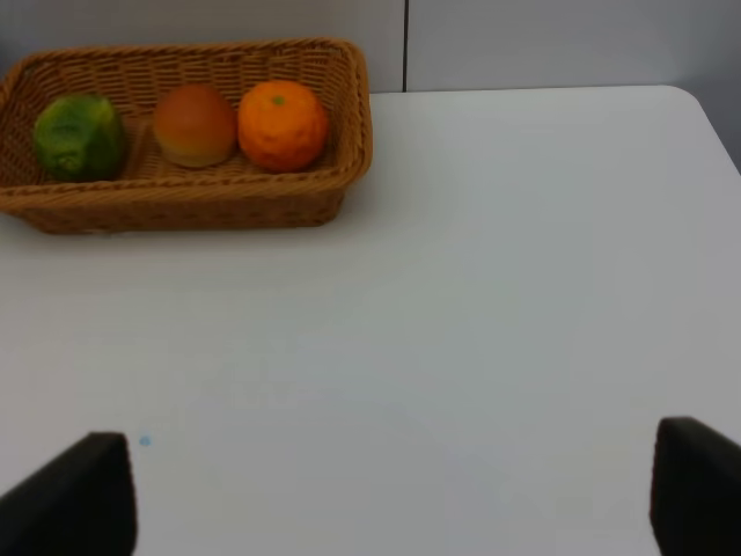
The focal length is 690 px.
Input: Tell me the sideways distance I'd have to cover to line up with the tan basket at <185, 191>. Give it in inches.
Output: left: 5.2
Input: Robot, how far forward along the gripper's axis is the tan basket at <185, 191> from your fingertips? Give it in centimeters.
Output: 37.7
